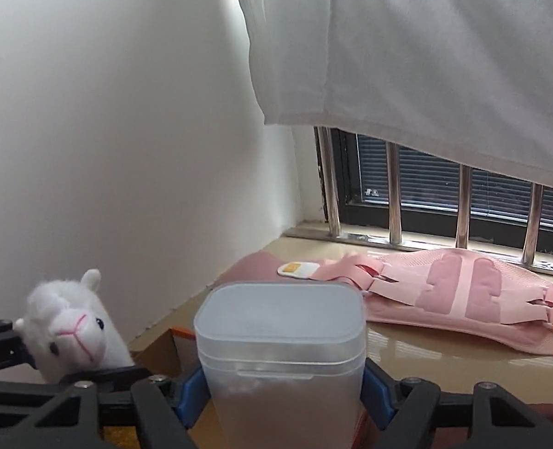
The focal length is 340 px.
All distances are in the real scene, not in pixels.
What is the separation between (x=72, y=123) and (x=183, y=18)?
27.1cm

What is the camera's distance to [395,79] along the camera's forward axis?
0.471m

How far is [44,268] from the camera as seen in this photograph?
36.5 centimetres

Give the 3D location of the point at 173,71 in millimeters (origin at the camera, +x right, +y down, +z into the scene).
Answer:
(-166, -254, 507)

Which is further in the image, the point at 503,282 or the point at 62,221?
the point at 503,282

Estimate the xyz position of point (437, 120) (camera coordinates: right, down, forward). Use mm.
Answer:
(235, -164, 459)

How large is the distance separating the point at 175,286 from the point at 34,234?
0.259 m

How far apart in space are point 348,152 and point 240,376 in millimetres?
693

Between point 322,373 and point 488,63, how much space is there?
0.489 m

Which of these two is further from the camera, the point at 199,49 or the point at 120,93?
the point at 199,49

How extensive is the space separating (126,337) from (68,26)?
468 millimetres

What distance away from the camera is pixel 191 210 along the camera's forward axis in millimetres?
571

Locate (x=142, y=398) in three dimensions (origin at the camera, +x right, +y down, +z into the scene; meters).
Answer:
(-0.036, 0.044, 0.076)

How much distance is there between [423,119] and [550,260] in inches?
14.01

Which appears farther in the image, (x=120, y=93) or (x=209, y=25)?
(x=209, y=25)

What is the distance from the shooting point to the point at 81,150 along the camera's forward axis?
400 mm

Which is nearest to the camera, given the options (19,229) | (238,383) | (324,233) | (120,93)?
(238,383)

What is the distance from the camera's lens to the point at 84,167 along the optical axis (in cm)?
40.5

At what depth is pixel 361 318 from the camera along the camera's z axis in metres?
0.106

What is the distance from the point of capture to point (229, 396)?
106mm

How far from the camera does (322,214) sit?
2.710 feet

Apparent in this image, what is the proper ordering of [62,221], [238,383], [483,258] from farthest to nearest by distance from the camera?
[483,258]
[62,221]
[238,383]

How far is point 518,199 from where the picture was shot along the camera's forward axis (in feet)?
1.819
